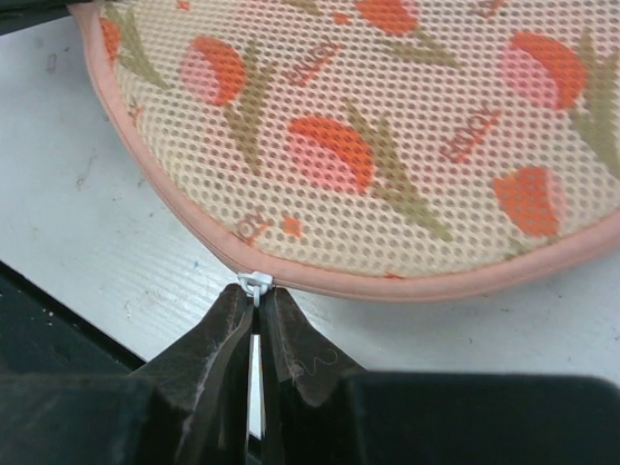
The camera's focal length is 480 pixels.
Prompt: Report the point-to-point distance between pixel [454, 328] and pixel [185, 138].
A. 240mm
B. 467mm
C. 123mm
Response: C

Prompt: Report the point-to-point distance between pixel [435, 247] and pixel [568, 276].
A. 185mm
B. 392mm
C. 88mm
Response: C

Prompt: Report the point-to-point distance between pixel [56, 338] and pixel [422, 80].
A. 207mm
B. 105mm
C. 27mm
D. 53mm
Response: A

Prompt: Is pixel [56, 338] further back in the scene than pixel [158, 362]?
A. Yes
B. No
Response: A

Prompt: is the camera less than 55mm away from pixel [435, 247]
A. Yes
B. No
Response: B

